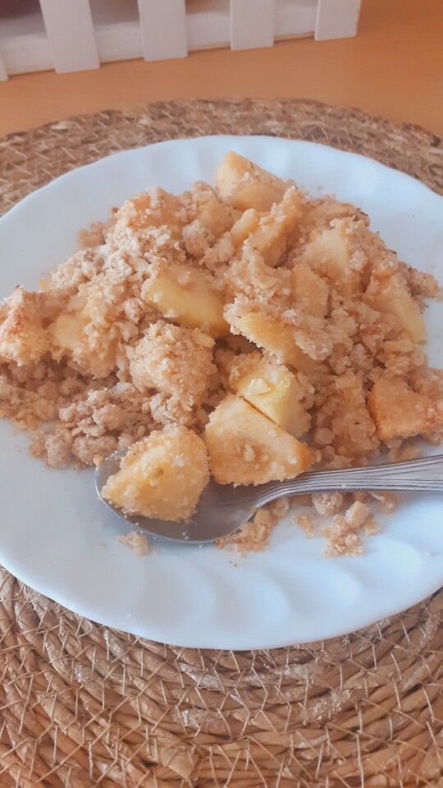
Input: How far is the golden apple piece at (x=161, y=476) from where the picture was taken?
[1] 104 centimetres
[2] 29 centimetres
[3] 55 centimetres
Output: [2]
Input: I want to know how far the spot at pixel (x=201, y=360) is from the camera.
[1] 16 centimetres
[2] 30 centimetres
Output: [2]
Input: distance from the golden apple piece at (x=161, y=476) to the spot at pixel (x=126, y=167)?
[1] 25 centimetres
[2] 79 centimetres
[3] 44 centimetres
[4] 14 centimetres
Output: [4]
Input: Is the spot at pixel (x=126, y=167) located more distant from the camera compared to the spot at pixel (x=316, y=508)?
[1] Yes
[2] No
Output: [1]
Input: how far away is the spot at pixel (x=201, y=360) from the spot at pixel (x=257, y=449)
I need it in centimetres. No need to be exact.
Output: 3 centimetres
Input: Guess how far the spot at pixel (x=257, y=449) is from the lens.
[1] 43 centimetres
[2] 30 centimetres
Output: [2]
